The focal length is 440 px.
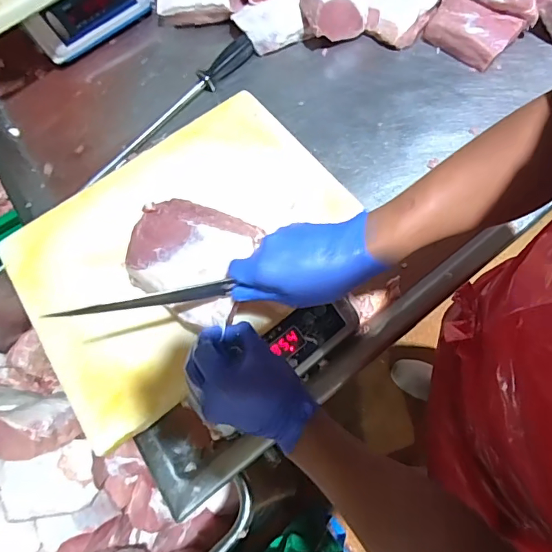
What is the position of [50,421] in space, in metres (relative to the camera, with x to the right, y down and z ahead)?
(-0.367, 0.236, 0.859)

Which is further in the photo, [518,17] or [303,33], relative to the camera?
[303,33]

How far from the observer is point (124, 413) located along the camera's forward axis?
506mm

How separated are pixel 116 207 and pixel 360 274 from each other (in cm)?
36.4

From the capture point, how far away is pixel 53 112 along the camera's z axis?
0.908 meters

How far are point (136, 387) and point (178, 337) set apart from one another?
64 mm

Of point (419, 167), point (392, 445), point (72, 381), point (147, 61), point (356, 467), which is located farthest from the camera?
point (392, 445)

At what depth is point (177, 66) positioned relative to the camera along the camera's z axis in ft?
2.851

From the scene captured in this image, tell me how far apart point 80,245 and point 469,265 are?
0.507 meters

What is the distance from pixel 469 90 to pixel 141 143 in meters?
0.589

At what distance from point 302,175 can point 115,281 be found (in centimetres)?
25.9

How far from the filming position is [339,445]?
1.341 feet

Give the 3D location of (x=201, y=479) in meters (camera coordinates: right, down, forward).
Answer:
(-0.080, 0.237, 0.579)

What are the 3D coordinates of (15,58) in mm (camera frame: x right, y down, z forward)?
(-521, -455, 971)

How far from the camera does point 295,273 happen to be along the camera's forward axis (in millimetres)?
393

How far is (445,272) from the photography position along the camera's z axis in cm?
59.4

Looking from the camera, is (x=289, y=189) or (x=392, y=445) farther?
(x=392, y=445)

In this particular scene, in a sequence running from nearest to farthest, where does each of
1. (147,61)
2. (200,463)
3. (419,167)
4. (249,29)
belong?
(200,463) < (419,167) < (249,29) < (147,61)

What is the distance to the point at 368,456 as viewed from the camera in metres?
0.399

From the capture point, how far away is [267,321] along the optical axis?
501 millimetres

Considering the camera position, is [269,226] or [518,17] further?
[518,17]

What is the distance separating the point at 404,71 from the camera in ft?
2.536

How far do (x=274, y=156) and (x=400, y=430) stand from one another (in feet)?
3.490
